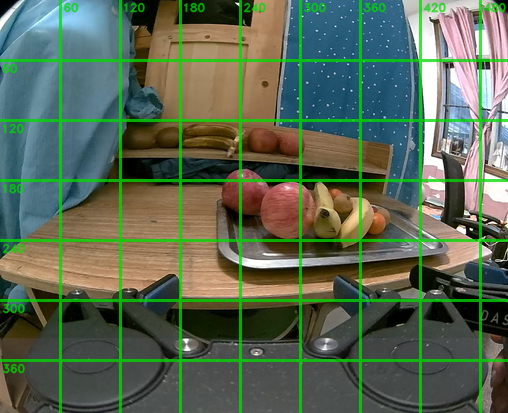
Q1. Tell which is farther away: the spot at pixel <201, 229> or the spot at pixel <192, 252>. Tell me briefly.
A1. The spot at pixel <201, 229>, by depth.

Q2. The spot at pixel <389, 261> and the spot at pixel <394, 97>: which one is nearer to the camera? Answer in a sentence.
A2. Pretty sure it's the spot at pixel <389, 261>.

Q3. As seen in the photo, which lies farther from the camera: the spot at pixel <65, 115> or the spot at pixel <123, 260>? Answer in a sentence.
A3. The farther one is the spot at pixel <65, 115>.

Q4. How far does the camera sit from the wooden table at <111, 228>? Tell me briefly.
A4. Close to 248 millimetres.

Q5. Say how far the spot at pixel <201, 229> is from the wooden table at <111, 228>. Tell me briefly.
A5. 113 millimetres or so.

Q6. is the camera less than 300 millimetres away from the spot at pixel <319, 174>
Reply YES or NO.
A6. NO

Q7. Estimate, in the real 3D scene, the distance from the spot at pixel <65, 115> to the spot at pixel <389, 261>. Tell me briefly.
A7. Straight line: 477 millimetres.

